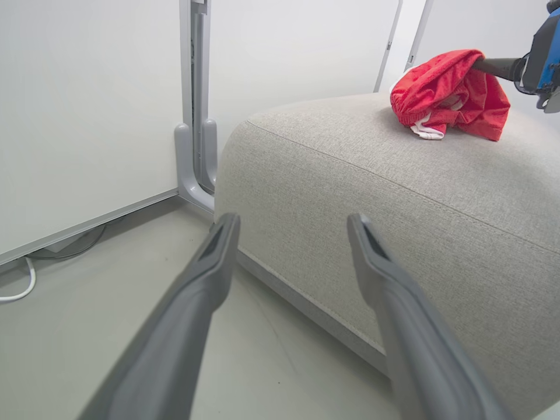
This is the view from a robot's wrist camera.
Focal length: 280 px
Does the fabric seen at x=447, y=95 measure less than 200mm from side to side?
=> Yes.
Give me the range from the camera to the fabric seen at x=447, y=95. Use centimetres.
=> Maybe 37.3cm.
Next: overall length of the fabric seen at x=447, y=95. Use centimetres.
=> Looks like 16.4cm.
